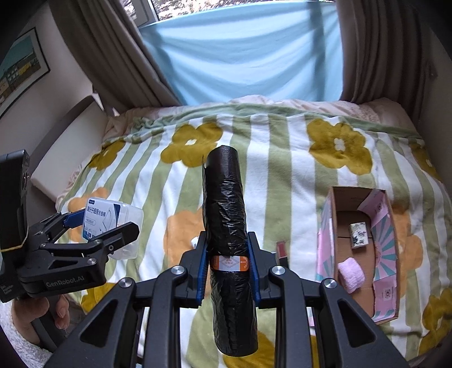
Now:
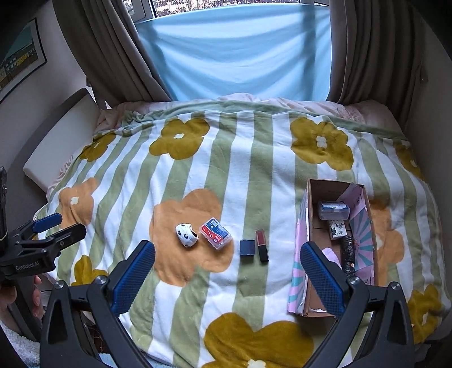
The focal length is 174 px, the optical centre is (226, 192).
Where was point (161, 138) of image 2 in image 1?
[173, 145]
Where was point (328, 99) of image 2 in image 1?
[341, 98]
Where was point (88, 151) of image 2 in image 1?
[97, 160]
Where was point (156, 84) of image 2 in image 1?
[164, 89]
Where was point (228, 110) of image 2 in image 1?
[241, 113]
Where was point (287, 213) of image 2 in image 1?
[308, 222]
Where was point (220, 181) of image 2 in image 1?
hidden
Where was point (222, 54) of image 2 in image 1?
[230, 56]
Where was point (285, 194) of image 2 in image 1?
[305, 202]
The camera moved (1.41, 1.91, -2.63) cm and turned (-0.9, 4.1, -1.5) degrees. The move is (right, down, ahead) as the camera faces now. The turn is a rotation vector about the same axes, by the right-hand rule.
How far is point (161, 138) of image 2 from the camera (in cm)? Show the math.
Same point in image 1: (173, 145)
Lens distortion: too large to triangulate
Estimated depth ≈ 66.8 cm
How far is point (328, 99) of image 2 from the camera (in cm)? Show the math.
Same point in image 1: (341, 98)
Lens distortion: too large to triangulate
Estimated depth ≈ 68.4 cm
